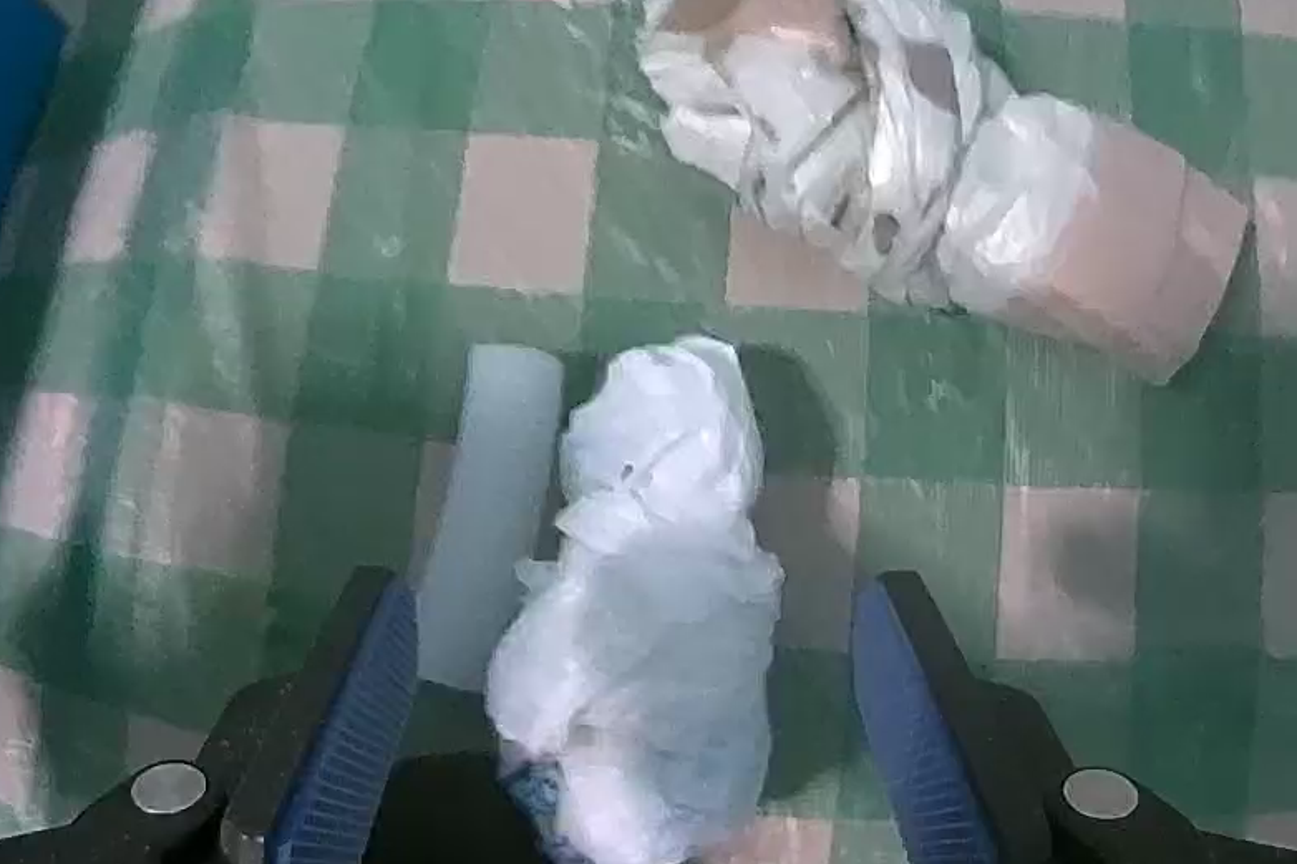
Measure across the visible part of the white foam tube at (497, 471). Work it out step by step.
Real size ≈ 6.9 cm
Endpoints: (450, 685), (525, 346)
Size in pixels = √((525 - 450)² + (685 - 346)²) = 347 px
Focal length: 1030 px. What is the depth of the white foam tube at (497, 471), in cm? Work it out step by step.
Distance from the camera = focal length · real size / size in pixels = 1030 · 6.9 / 347 = 20.5 cm
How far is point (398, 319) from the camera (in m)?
0.219
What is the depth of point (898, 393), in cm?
20.6
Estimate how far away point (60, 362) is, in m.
0.231
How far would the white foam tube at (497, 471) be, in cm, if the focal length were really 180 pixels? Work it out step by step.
Distance from the camera = focal length · real size / size in pixels = 180 · 6.9 / 347 = 3.6 cm
